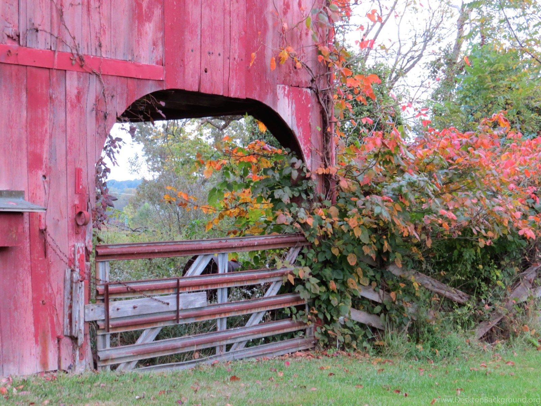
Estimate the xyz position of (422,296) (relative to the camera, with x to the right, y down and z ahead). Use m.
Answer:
(2.05, 1.25, 6.86)

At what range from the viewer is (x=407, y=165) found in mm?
6246

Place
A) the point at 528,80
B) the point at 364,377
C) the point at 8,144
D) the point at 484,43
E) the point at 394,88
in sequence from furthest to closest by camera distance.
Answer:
the point at 394,88 > the point at 484,43 > the point at 528,80 > the point at 364,377 > the point at 8,144

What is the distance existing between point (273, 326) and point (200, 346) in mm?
1050

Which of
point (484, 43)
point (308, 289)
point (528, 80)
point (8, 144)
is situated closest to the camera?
point (8, 144)

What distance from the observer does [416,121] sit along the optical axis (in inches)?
550

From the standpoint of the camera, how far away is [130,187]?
22.6 m

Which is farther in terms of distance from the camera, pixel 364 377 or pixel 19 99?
pixel 364 377

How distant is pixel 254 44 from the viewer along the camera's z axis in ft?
19.6

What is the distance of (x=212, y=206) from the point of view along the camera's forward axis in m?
9.28

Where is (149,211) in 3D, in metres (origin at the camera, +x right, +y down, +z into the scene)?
(-3.86, 0.27, 16.31)

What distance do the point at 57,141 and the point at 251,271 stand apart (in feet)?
8.31

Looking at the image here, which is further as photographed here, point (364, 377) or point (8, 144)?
point (364, 377)

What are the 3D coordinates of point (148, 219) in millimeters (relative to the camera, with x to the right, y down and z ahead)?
(-3874, 510, 16188)

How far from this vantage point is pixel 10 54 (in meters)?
4.18

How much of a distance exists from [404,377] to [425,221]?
1.98 m

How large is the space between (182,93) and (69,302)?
8.38ft

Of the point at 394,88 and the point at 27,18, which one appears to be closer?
the point at 27,18

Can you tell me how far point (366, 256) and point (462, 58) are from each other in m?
12.6

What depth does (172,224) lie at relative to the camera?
14.9 metres

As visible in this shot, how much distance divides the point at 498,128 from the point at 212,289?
18.4 feet

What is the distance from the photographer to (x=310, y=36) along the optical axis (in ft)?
21.6

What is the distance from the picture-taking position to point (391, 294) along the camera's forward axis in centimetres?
657
